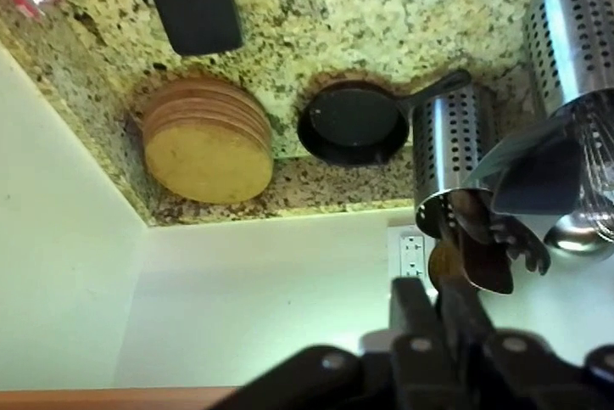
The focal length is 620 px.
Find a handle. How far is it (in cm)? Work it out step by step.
Location: (457, 78)
Edges: (400, 109), (468, 73)
Size in the image = sqrt((468 - 400)^2 + (109 - 73)^2) = 77 px
True size ≈ 9.8 cm
Depth = focal length * true size / size in the image = 620 * 9.8 / 77 = 78.9 cm
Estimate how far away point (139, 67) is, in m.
0.837
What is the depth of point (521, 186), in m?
0.600
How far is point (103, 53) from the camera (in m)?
0.820
